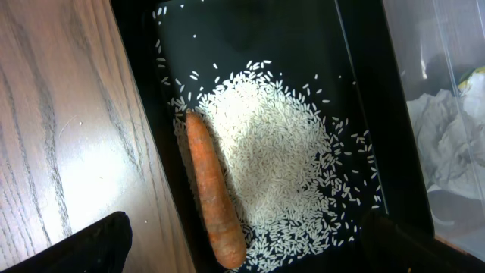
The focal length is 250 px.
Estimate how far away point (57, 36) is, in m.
0.188
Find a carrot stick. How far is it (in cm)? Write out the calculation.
Position in the image: (226, 236)
Edge pixels: (199, 194), (225, 186)
Apparent span = sqrt((225 - 199)**2 + (194 - 186)**2) = 27 px
Physical span ~ 2.1 cm
Depth = focal length * physical span / apparent span = 250 * 2.1 / 27 = 19.4 cm
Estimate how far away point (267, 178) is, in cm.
21.4
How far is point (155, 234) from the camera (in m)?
0.208
